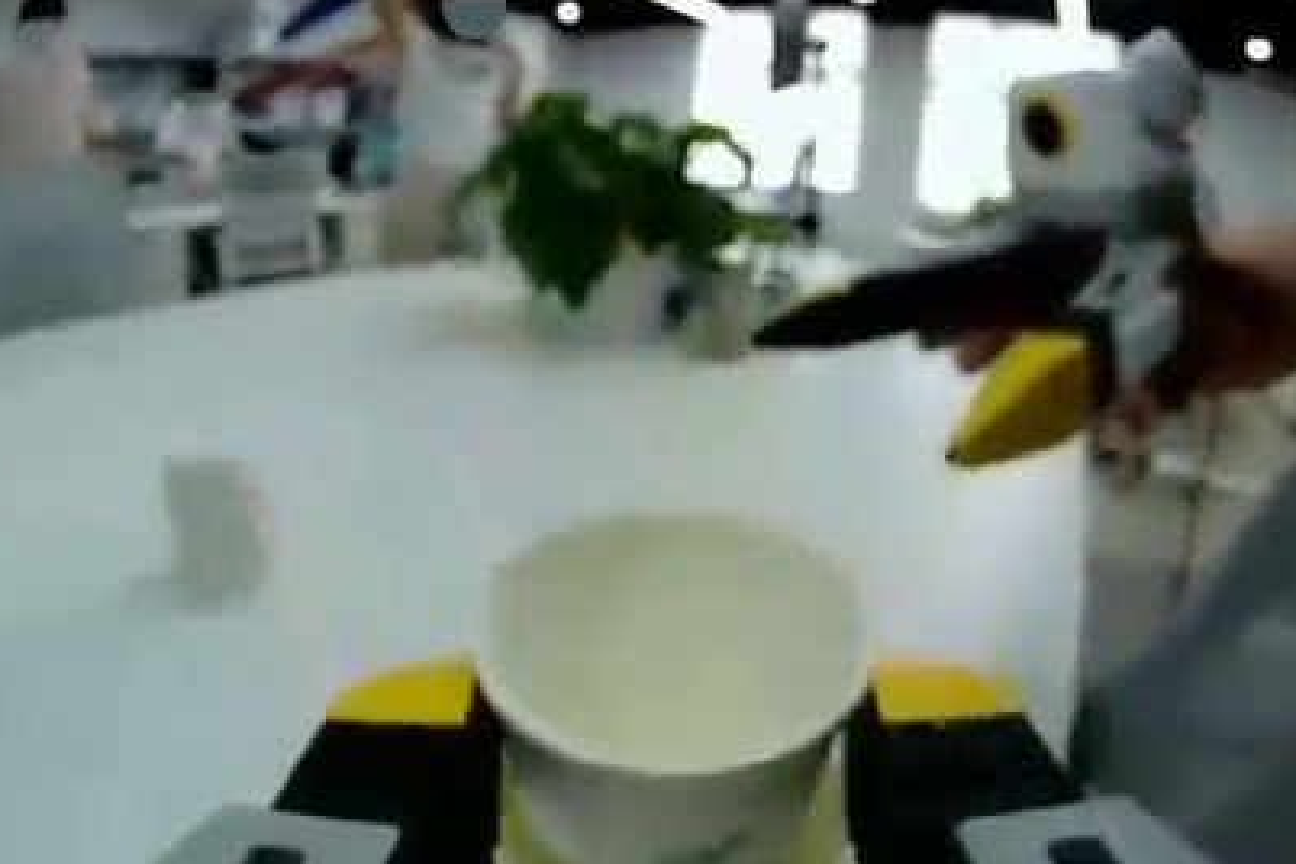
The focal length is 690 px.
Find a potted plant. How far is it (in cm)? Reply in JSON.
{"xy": [607, 224], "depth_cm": 75.1}
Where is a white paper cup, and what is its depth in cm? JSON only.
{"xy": [643, 778], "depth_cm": 7.3}
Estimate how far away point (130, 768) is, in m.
0.18
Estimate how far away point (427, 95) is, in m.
1.62
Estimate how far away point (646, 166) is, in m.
0.73
